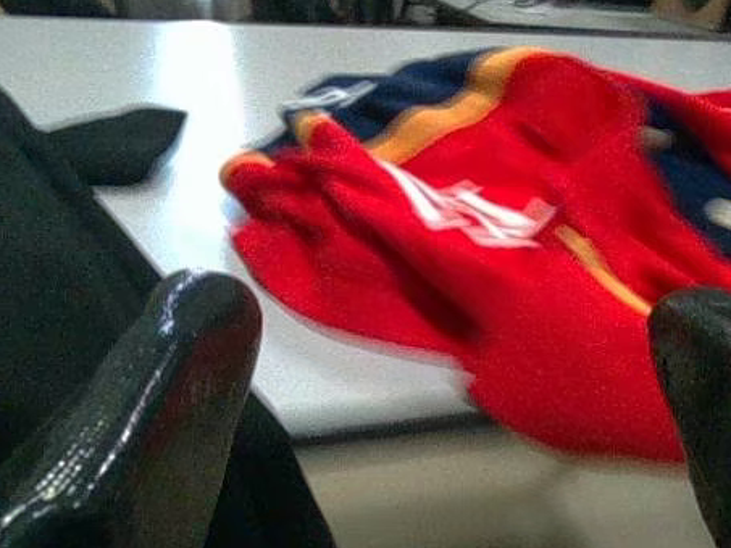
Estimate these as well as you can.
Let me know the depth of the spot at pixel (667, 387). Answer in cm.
Estimated at 9.6 cm.
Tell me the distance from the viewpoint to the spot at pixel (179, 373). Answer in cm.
Roughly 7.1 cm from the viewpoint.
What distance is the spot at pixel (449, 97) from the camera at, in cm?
Somewhere near 32.5 cm.
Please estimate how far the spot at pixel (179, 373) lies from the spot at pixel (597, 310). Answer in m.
Around 0.146 m, point to point.
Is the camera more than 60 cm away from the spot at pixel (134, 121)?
No
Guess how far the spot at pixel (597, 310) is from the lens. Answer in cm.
Somewhere near 18.8 cm.
